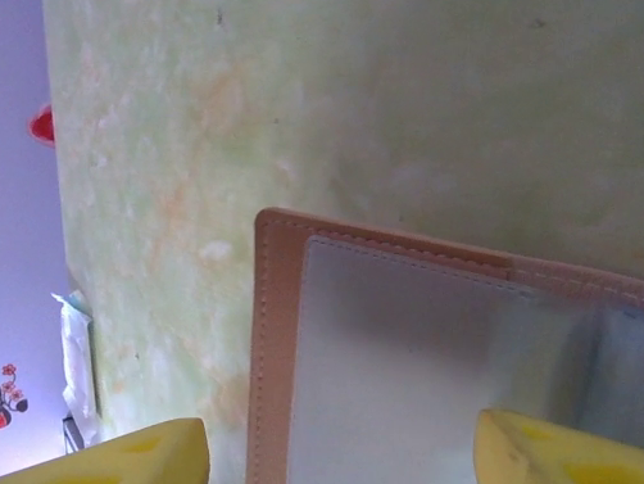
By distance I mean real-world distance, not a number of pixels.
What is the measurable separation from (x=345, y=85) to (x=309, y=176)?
30 millimetres

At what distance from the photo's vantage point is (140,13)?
24.5 centimetres

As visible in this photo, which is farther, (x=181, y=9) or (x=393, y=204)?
(x=181, y=9)

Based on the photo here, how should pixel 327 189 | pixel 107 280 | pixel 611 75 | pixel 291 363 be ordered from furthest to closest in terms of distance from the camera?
pixel 107 280 → pixel 327 189 → pixel 291 363 → pixel 611 75

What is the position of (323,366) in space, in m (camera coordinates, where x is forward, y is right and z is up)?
(0.119, 0.000, -0.030)

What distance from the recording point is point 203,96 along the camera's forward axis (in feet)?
0.665

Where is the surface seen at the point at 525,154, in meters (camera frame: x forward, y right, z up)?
(0.098, 0.040, 0.017)

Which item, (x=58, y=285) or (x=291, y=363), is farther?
(x=58, y=285)

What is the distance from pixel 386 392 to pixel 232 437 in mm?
132

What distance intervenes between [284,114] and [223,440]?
0.151 m

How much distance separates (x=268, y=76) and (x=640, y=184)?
11.7 cm

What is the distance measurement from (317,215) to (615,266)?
0.085m

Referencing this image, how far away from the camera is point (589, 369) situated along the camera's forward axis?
0.297 feet

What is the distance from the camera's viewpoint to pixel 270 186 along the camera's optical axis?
6.76 inches

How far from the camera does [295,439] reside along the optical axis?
132mm

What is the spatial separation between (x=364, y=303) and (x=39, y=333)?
0.520 m

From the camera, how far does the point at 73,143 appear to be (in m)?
0.381

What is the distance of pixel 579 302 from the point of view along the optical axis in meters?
0.089

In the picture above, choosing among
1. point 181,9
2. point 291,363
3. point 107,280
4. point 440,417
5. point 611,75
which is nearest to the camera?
point 611,75

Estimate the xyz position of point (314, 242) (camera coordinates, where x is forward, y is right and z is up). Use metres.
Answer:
(0.111, -0.002, 0.000)

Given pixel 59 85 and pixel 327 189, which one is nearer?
pixel 327 189

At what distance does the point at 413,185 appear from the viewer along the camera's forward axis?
4.77 inches

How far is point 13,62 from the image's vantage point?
0.468 metres
